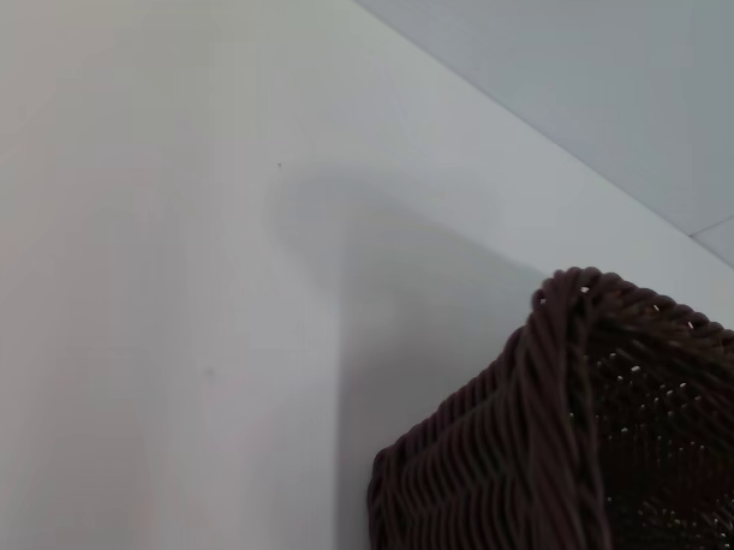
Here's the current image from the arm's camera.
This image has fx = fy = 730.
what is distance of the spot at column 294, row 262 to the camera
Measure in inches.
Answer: I'd estimate 10.8 in.
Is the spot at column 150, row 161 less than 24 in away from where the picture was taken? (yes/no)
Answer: yes
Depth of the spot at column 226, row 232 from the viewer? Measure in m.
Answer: 0.259 m from the camera.
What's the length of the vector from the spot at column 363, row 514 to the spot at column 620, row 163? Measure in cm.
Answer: The distance is about 32.8 cm.
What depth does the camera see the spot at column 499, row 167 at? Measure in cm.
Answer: 40.9 cm, roughly.
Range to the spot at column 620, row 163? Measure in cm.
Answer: About 48.4 cm.
